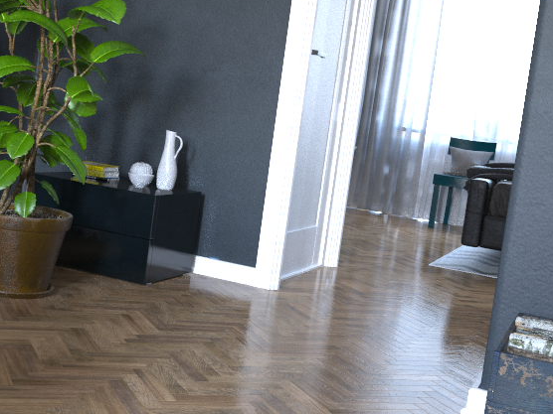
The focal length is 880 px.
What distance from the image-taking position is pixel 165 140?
3.91 m

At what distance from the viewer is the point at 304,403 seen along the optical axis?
8.17ft

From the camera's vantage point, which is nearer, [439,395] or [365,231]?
[439,395]

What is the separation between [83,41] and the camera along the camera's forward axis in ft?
10.8

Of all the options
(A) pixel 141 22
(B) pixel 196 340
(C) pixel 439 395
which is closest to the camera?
(C) pixel 439 395

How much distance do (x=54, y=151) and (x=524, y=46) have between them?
5.70 meters

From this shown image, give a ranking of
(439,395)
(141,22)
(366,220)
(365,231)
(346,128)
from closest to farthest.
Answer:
(439,395) → (141,22) → (346,128) → (365,231) → (366,220)

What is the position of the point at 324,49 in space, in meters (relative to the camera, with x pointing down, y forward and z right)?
(-0.79, 4.40, 0.24)

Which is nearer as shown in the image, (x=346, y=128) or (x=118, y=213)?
(x=118, y=213)

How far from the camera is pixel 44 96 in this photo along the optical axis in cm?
320

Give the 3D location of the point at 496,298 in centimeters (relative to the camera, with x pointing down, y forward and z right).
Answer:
(26, 260, 62)

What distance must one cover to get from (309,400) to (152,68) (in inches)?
86.4

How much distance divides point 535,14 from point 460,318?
4.71 metres

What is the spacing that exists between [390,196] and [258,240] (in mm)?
4600

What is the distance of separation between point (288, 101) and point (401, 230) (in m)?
3.47

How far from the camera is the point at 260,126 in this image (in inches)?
159

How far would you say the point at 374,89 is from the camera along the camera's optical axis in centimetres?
852

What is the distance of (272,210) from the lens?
4.00 m

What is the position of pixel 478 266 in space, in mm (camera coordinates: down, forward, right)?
(372, 5745, 1268)

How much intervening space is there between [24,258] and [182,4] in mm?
1603

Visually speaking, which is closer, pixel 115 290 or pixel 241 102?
pixel 115 290

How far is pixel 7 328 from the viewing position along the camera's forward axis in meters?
2.76

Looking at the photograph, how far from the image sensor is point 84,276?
3.70 meters
